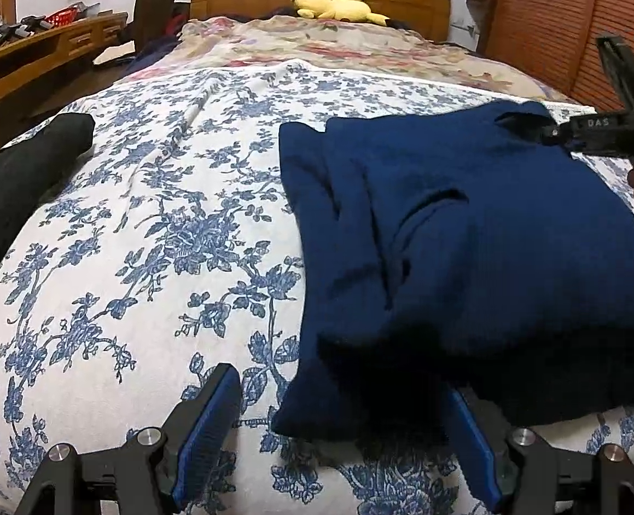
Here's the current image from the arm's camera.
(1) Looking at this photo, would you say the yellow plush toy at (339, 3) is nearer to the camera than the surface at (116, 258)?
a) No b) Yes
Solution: a
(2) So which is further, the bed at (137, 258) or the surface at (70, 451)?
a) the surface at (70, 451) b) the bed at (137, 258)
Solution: b
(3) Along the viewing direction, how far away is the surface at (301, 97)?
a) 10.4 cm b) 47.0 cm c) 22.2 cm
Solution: b
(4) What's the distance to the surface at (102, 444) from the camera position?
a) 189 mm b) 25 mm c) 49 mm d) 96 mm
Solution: d
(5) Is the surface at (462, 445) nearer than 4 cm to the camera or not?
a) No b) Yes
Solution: a
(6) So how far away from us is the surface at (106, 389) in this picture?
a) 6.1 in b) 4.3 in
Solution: b
